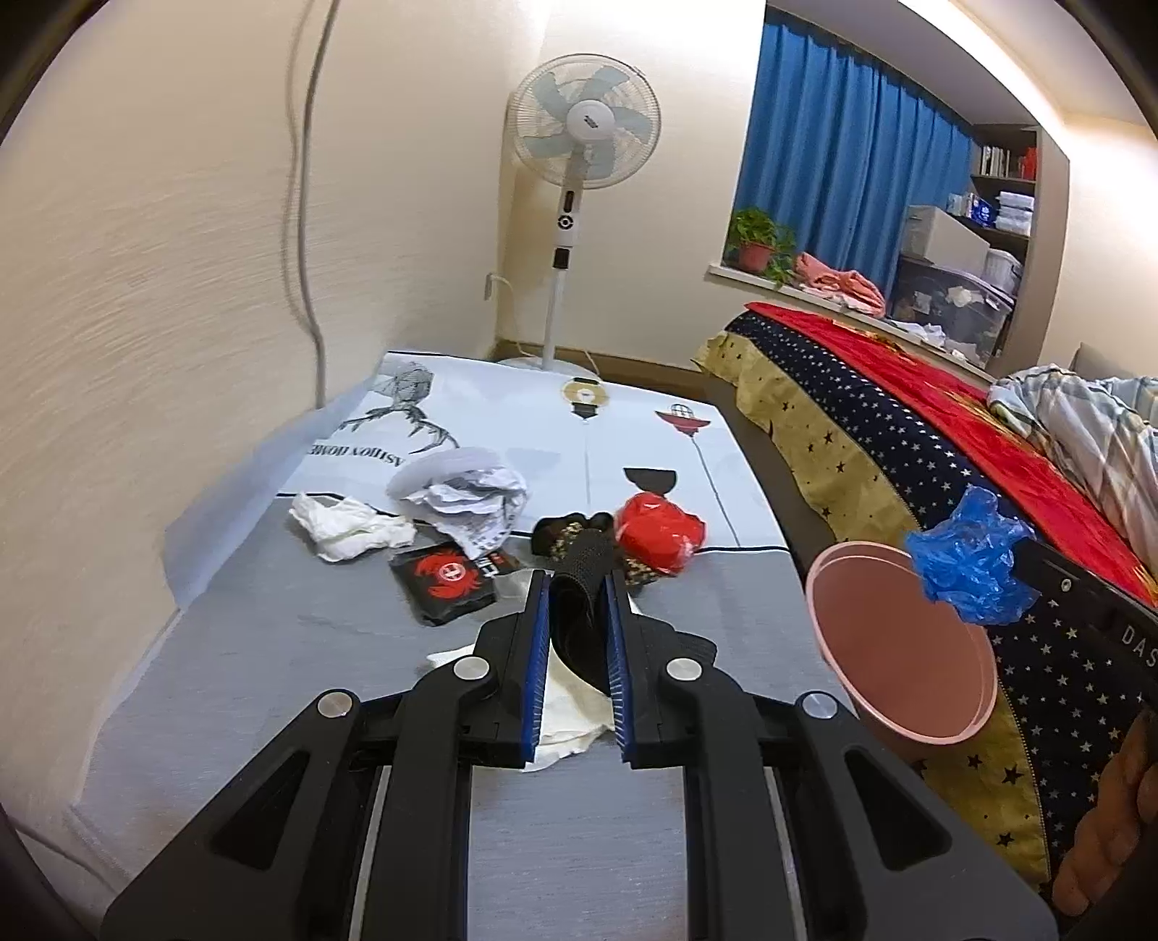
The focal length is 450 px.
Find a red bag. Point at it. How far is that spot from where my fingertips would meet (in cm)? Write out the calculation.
Where the fingertips would meet: at (578, 589), depth ≈ 13.1 cm
Red bag: at (653, 530), depth ≈ 34.9 cm
Forward = object depth - fingertip depth = 34.9 - 13.1 = 21.8 cm
Right of the fingertips ≈ 5.9 cm
Down from the fingertips ≈ 1.1 cm
Distance = √(forward² + right² + down²) = √(21.8² + 5.9² + 1.1²) = 22.6 cm
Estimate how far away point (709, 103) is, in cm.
112.6
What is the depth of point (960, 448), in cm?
40.1
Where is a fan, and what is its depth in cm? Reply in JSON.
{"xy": [585, 116], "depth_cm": 90.5}
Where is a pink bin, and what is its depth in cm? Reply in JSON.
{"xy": [918, 671], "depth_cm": 36.8}
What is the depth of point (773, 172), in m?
1.752
